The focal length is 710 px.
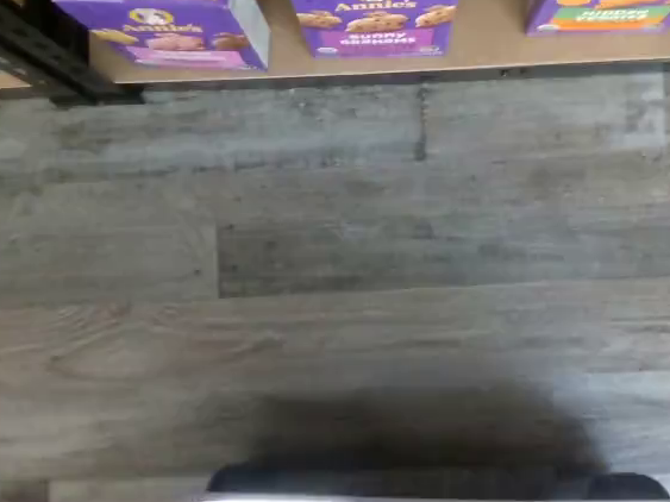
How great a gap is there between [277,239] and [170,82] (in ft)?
0.727

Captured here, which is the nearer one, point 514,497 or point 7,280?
point 514,497

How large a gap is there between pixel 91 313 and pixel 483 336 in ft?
1.462

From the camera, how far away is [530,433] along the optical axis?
778mm

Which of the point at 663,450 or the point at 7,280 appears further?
the point at 7,280

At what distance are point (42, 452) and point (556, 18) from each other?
0.718 metres

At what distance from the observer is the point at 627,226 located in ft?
2.570

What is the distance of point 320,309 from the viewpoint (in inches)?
31.73

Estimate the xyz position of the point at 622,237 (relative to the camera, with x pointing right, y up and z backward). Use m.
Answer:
(0.316, 0.015, -0.783)

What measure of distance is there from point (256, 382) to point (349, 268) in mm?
165

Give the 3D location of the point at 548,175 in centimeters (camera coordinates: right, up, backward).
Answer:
(23.7, 8.4, -79.4)

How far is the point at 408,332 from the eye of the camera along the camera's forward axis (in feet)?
2.608

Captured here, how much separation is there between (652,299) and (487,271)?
7.06 inches

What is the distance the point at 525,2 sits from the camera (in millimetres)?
732

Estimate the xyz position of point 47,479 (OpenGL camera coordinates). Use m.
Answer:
(-0.325, -0.258, -0.823)

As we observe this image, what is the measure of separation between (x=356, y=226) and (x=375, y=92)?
0.155 m

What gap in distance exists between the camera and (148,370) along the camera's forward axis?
0.821m

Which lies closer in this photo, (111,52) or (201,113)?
(111,52)

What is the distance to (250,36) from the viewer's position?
65.1cm

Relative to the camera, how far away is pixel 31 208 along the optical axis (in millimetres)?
844

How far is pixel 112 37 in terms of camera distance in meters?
0.651
